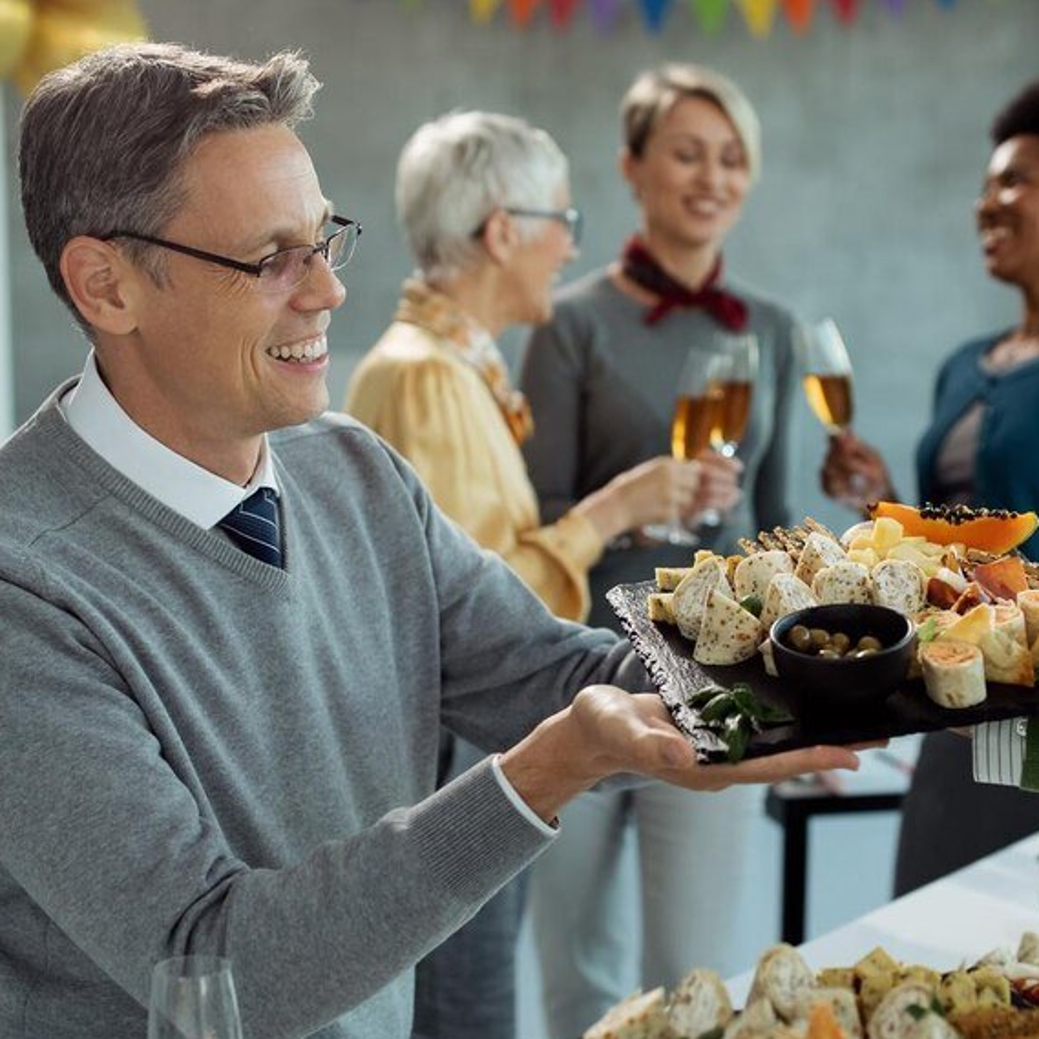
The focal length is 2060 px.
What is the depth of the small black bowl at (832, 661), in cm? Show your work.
Endpoints: (767, 647), (915, 647)
Physical size: about 12.2 cm
Size in the image = 915 - 767 = 148 px
Depth = focal length * physical size / size in the image = 2060 * 12.2 / 148 = 169.8 cm
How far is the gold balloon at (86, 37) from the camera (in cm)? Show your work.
Endpoints: (13, 81), (144, 18)
Physical size: about 30.6 cm
Size in the image = sqrt((144 - 13)^2 + (81 - 18)^2) = 145 px
Depth = focal length * physical size / size in the image = 2060 * 30.6 / 145 = 434.7 cm
